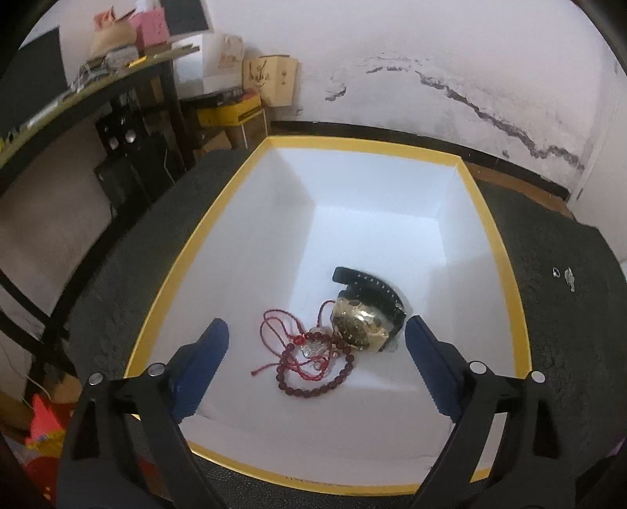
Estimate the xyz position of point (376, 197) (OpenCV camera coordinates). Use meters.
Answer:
(0.083, -0.075, 0.305)

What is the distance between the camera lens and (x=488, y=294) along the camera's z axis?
15.7 centimetres

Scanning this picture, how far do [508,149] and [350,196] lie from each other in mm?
1661

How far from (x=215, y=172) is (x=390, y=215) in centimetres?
34.0

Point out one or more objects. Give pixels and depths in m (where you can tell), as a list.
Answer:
- red cord [274, 325]
- yellow-rimmed white box [203, 242]: 0.177 m
- dark red bead bracelet [318, 376]
- black strap [365, 313]: 0.185 m

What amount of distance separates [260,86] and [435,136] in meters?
1.16

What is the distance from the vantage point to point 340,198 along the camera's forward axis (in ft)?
1.05

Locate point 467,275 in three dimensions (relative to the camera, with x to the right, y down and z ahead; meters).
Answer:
(0.152, 0.021, 0.204)

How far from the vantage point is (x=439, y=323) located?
0.22 meters

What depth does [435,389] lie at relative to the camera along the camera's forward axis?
0.07 metres

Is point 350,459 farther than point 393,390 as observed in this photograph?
No

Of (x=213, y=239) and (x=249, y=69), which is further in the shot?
(x=249, y=69)

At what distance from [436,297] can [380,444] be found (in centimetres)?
16.4

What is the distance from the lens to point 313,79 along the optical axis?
4.046 ft

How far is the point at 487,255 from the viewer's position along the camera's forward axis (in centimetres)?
16.5

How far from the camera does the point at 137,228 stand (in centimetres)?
33.8

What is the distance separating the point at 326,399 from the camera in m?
0.18

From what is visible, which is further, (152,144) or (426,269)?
(152,144)
